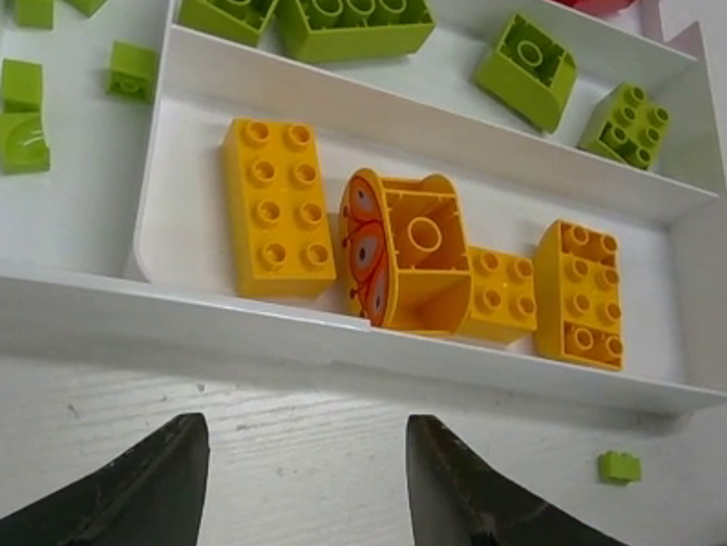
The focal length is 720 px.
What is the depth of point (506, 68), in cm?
32.4
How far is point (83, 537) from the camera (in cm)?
8.3
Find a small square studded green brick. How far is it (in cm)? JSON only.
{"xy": [134, 63], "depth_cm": 25.8}
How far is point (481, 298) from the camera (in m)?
0.275
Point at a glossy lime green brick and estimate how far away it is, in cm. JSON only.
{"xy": [528, 72], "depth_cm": 33.1}
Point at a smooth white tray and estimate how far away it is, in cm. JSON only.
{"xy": [110, 241], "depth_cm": 25.3}
